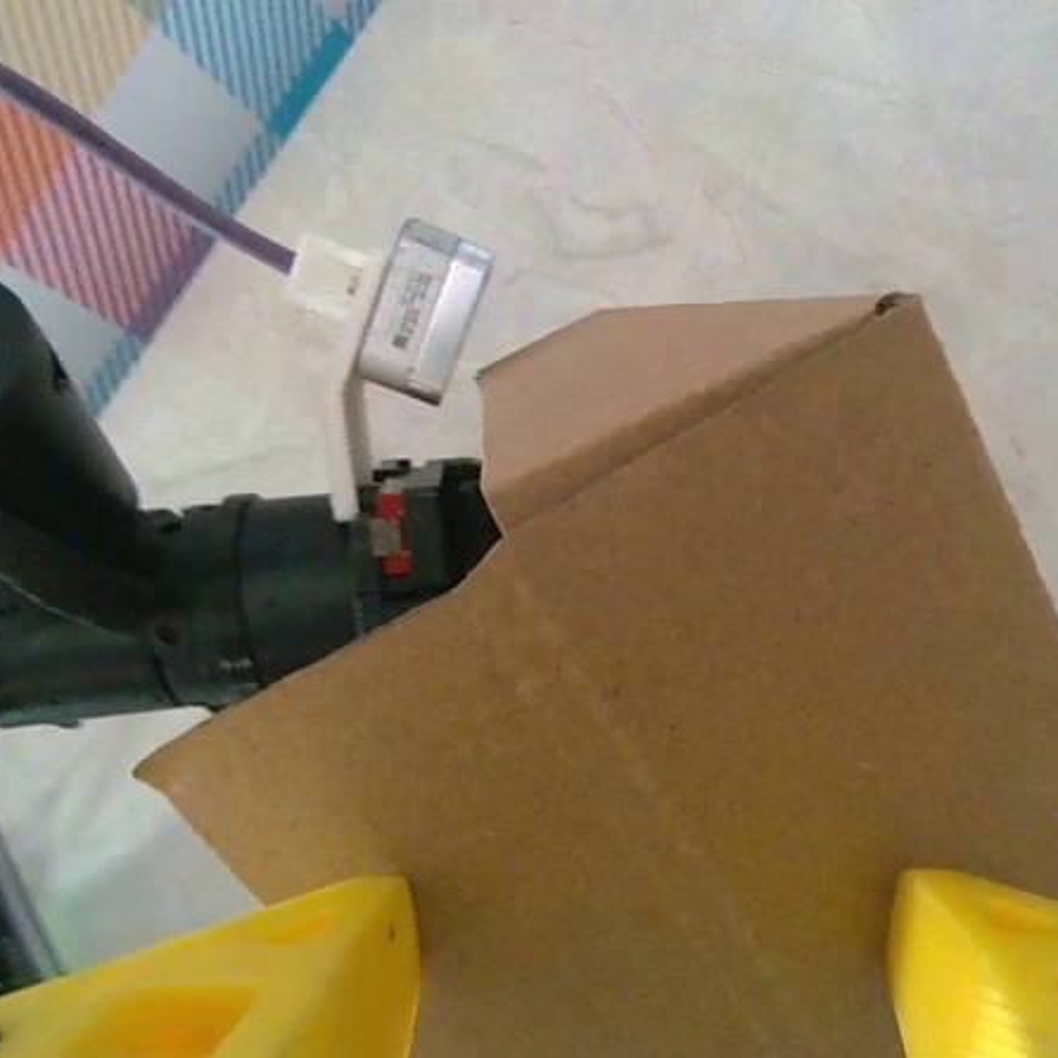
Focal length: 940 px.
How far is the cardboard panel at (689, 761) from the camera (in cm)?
9.1
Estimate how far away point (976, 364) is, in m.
0.338
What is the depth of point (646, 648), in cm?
8.3
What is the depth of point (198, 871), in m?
0.442
